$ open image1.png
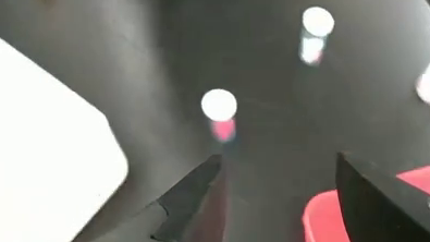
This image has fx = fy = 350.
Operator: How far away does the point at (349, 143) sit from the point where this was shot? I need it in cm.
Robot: 33.1 centimeters
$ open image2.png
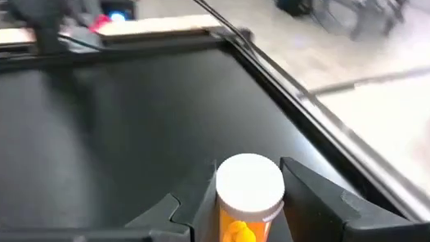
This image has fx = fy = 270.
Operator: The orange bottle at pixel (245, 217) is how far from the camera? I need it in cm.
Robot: 8.7 centimeters
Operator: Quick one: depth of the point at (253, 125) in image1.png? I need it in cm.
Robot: 35.0 centimeters
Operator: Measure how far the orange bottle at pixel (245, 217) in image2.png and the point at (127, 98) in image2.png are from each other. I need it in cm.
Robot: 40.4 centimeters
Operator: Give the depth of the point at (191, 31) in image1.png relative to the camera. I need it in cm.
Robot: 41.0 centimeters
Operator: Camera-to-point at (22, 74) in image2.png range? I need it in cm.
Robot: 48.0 centimeters
